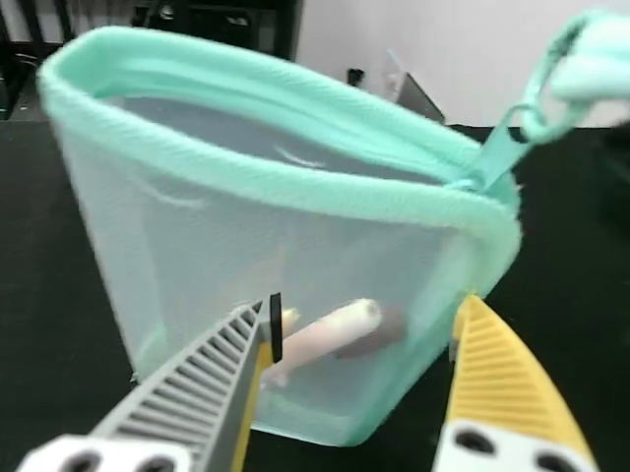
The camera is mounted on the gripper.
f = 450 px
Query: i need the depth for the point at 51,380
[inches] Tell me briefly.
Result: Measured from the camera, the point at 51,380 is 10.6 inches away.
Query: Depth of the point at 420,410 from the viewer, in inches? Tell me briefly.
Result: In camera coordinates, the point at 420,410 has a depth of 11.2 inches.
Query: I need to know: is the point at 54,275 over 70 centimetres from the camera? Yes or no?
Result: no
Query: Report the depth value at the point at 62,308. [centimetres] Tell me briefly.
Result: The z-distance from the camera to the point at 62,308 is 30.5 centimetres.
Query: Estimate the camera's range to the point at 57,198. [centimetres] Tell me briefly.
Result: The point at 57,198 has a depth from the camera of 37.6 centimetres.
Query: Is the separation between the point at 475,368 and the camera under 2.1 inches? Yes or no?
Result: no
